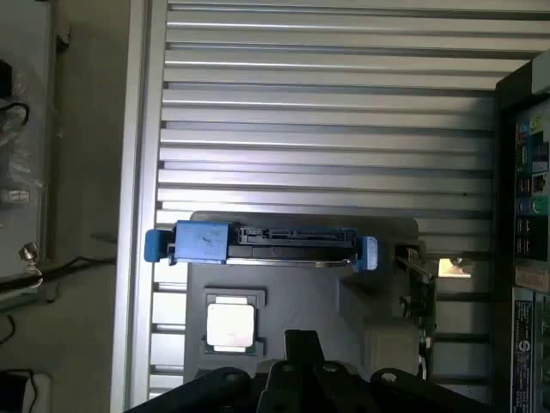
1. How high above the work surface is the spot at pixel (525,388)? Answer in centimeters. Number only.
1.8
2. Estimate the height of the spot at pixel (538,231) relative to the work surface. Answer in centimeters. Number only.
4.6
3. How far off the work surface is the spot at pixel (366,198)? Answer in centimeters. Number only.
0.0
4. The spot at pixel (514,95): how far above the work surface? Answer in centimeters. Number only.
3.7
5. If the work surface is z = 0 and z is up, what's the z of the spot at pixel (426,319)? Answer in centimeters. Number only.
7.9
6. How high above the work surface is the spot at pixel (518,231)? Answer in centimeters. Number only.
2.4
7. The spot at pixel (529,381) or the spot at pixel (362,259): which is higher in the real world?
spot at pixel (362,259)
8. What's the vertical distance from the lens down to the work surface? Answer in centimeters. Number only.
33.0
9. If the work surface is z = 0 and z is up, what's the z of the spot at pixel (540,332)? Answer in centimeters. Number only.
1.9
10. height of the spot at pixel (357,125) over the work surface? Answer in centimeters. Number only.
0.0
